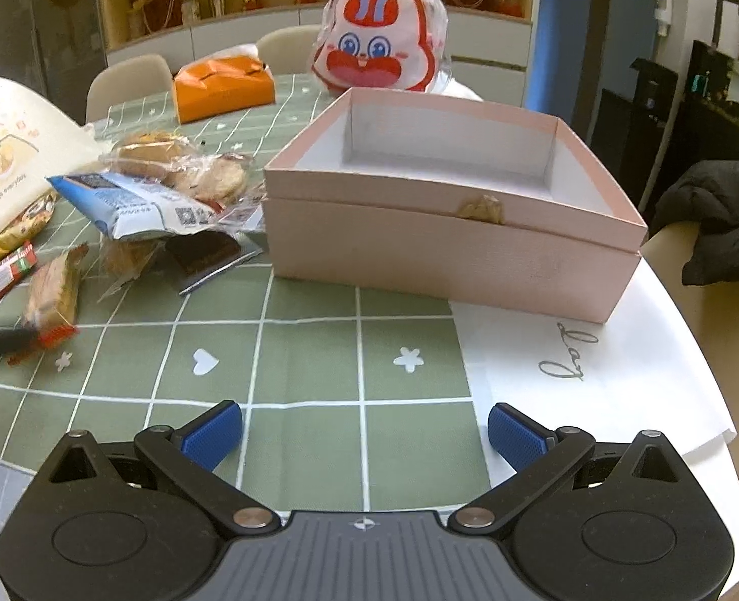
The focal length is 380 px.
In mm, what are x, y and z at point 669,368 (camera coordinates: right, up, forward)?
(172, -37, 163)

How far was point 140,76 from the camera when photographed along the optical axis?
1004 mm

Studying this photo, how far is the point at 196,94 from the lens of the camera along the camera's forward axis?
1.459ft

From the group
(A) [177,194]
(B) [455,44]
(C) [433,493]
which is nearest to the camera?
(C) [433,493]

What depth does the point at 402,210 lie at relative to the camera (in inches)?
6.77

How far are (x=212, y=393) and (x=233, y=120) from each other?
434 mm

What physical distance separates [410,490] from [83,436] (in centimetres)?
11.2

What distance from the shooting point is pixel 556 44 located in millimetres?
2285

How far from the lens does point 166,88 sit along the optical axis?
3.460ft

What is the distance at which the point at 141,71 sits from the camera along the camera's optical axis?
100.0 cm

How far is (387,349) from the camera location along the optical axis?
0.581ft

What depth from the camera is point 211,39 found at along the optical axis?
1062mm

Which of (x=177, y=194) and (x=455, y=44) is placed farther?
(x=455, y=44)

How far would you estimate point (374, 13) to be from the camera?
42.6cm

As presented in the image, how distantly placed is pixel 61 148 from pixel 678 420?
0.606 m

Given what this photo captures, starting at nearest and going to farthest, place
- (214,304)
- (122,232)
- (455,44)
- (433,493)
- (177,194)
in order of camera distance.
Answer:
1. (433,493)
2. (122,232)
3. (214,304)
4. (177,194)
5. (455,44)

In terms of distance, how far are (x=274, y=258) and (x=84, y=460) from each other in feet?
0.502

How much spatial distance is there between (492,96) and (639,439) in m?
1.461

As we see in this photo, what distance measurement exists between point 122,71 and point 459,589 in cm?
159.3

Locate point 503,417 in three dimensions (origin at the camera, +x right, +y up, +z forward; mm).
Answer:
(45, -39, 116)

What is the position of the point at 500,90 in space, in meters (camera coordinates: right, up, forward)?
(0.496, 0.798, 1.202)

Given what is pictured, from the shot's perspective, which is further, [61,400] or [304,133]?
[304,133]

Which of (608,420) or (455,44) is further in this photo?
(455,44)
